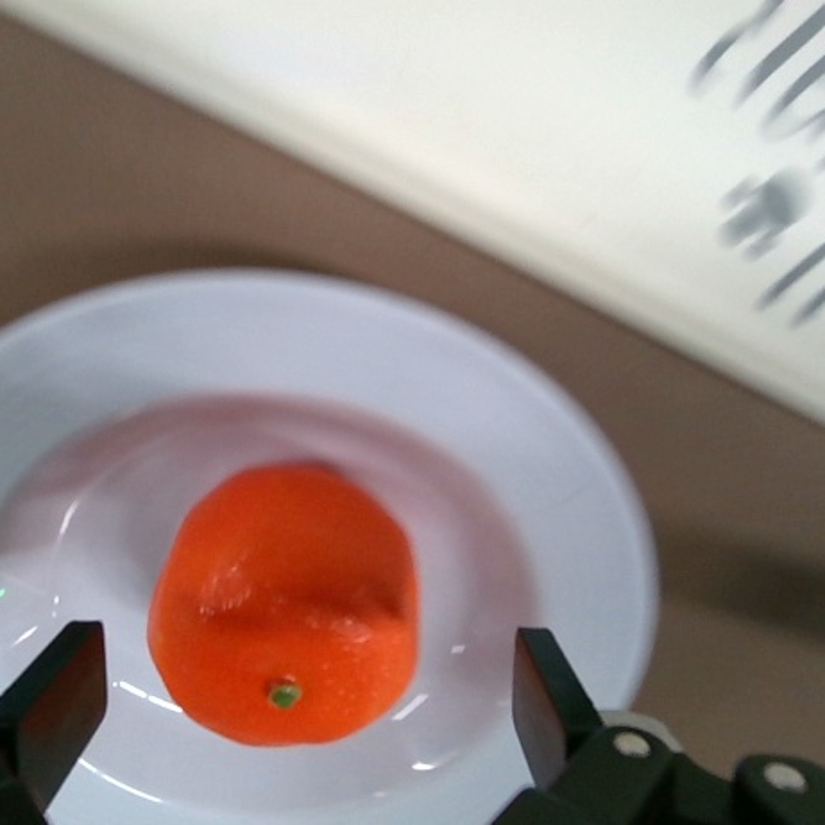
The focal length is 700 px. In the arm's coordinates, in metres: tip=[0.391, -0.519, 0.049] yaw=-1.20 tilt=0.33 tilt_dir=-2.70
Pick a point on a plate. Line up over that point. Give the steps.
Plate: pixel (546, 484)
Where the gripper would land: (311, 665)
Error right in the picture: about 0.061 m
Error up in the picture: about 0.031 m
Picture right, in the arm's axes = (cos(yaw), sin(yaw)) = (cos(-1.20), sin(-1.20)) = (0.362, -0.932)
Picture up, in the arm's axes = (-sin(yaw), cos(yaw)) = (0.932, 0.362)
Move = error right * picture right + error up * picture up = 0.061 * (0.362, -0.932) + 0.031 * (0.932, 0.362) = (0.051, -0.046) m
Goal = tip + move = (0.391, -0.519) + (0.051, -0.046) = (0.442, -0.565) m
Distance to move = sqrt(0.051^2 + (-0.046)^2) = 0.069 m
Lined up before moving (within 0.02 m)? 0.069 >= 0.02, so no
